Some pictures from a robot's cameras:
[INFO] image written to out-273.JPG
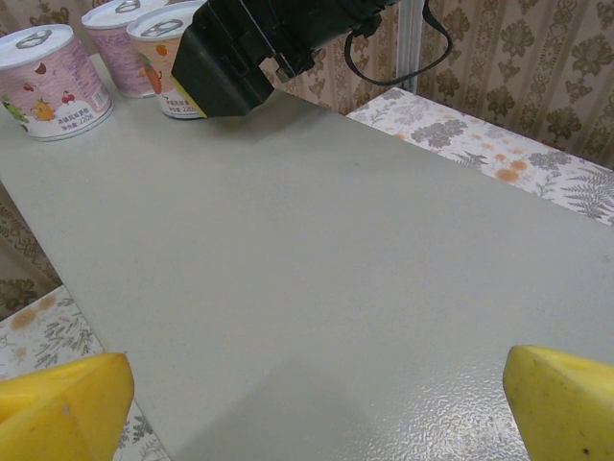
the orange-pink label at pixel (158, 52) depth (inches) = 10
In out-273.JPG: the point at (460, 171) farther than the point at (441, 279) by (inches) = 2
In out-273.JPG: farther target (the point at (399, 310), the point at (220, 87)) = point at (220, 87)
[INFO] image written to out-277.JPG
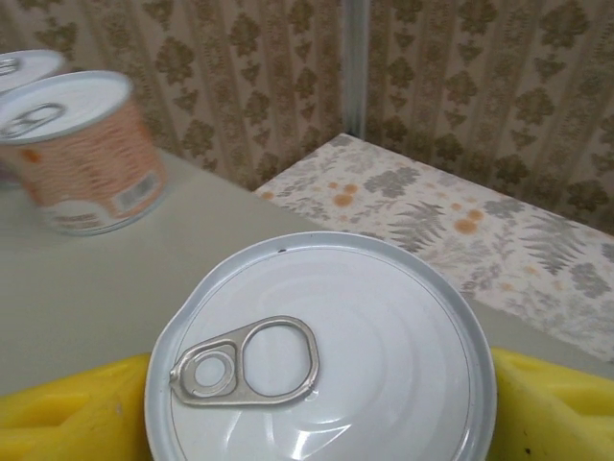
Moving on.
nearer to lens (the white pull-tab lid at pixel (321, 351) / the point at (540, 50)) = white pull-tab lid at pixel (321, 351)
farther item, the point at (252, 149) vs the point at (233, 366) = point at (252, 149)
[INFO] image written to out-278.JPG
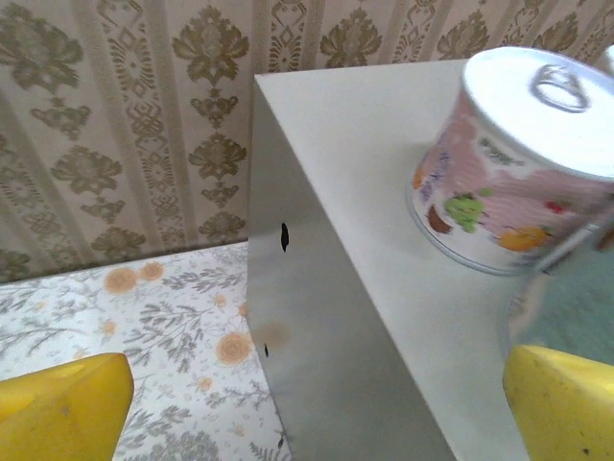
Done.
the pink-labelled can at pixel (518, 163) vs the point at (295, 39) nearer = pink-labelled can at pixel (518, 163)
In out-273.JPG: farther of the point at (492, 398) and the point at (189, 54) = point at (189, 54)
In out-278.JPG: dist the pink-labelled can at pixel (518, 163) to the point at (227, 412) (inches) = 16
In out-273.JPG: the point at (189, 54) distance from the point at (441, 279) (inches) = 8
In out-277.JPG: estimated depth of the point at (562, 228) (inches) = 26
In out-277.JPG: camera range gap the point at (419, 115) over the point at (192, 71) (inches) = 10
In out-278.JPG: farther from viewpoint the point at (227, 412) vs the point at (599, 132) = point at (227, 412)
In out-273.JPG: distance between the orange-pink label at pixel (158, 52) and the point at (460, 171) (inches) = 8
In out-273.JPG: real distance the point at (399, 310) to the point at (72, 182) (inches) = 9
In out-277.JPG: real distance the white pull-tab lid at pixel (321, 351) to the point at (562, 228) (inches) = 29
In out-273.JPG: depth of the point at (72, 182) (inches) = 10
